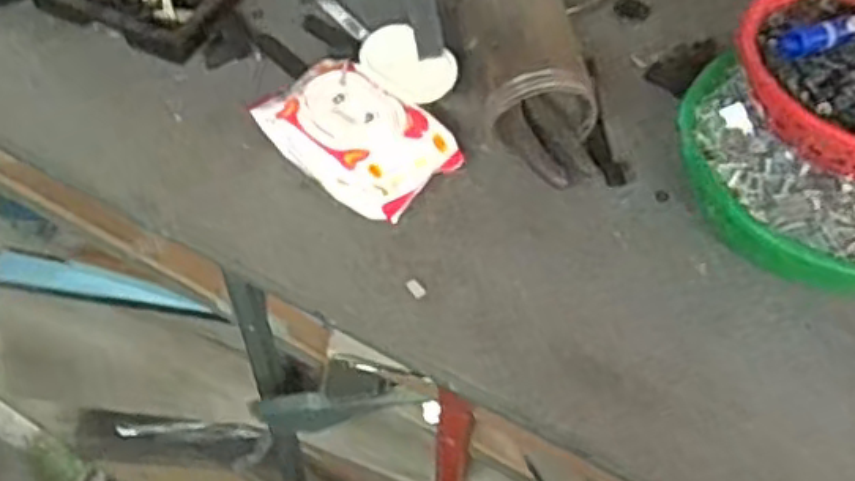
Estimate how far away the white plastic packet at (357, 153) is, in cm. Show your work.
Edge pixels: (253, 106), (397, 222)
Real span ≈ 15.7 cm
Span in pixels = √((397 - 253)² + (222 - 106)²) = 185 px
Focal length ≈ 880 px
Depth = focal length · real span / span in pixels = 880 · 15.7 / 185 = 74.7 cm
